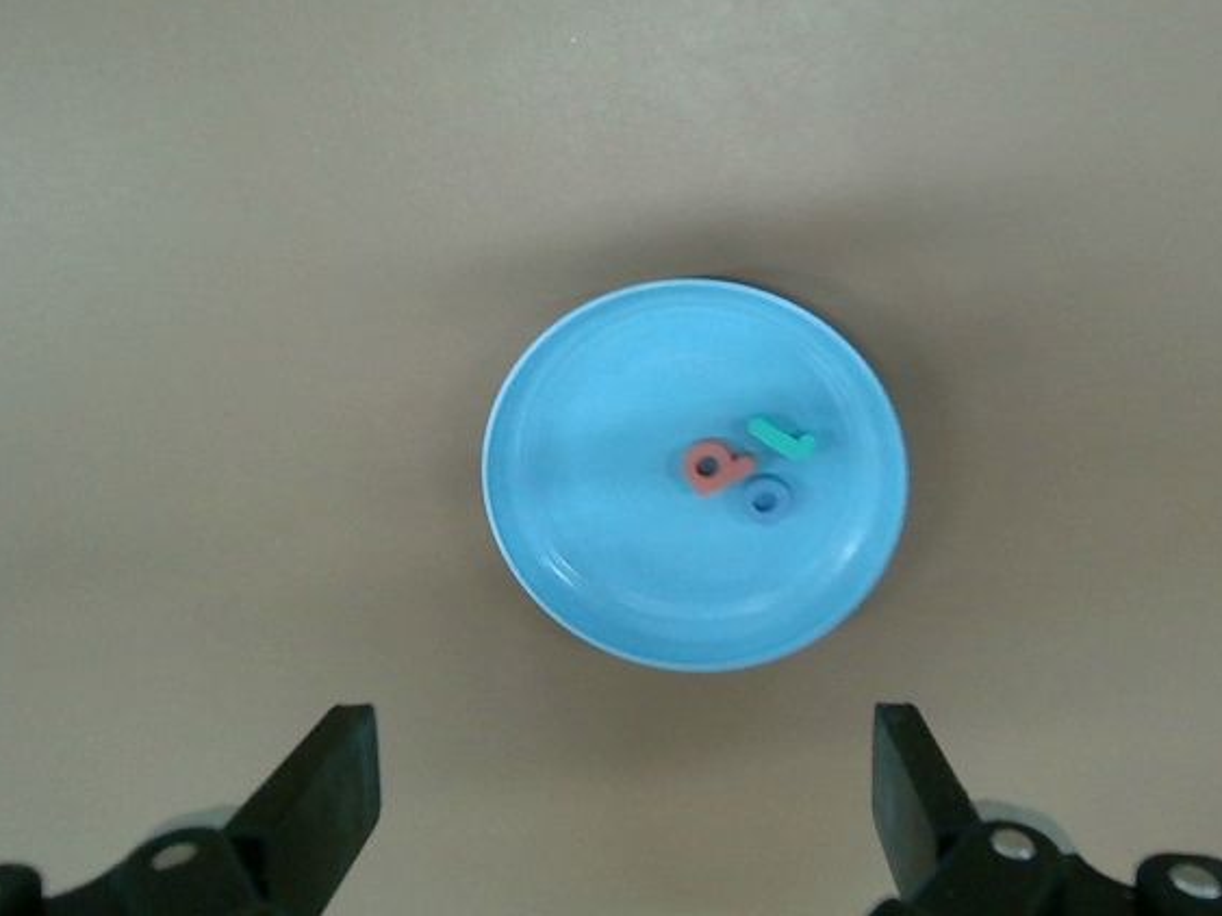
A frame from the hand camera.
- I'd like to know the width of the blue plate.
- 19.6 cm.
